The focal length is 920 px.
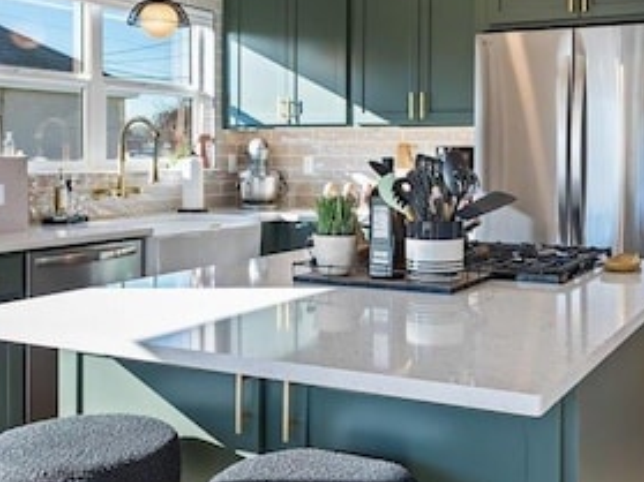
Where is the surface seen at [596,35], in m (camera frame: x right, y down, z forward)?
(1.24, -0.93, 4.08)

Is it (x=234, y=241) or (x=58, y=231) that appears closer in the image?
(x=58, y=231)

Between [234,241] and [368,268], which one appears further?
[234,241]

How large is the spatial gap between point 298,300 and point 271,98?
11.8 ft

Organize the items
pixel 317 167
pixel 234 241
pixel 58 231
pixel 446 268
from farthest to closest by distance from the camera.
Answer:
pixel 317 167
pixel 234 241
pixel 58 231
pixel 446 268

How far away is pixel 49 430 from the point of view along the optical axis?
196cm

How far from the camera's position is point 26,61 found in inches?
177

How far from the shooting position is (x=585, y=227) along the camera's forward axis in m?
4.14

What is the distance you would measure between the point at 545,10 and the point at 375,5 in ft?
3.99

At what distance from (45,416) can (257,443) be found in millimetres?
2080

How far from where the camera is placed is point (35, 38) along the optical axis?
179 inches

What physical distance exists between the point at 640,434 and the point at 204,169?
3.76 metres

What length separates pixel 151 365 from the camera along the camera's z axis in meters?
2.12

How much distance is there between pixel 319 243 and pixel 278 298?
0.37 metres

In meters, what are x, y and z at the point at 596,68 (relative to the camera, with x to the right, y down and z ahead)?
(1.24, -0.78, 4.09)

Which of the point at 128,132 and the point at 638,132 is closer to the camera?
the point at 638,132

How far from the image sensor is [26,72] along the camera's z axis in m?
4.47

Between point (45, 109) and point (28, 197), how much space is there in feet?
1.56

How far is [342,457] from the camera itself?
66.8 inches

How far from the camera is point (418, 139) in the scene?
5.44 metres

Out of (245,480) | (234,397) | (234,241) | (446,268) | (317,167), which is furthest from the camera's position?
(317,167)

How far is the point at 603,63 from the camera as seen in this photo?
4.07m

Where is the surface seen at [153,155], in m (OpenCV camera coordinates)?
(-0.96, -0.49, 5.30)
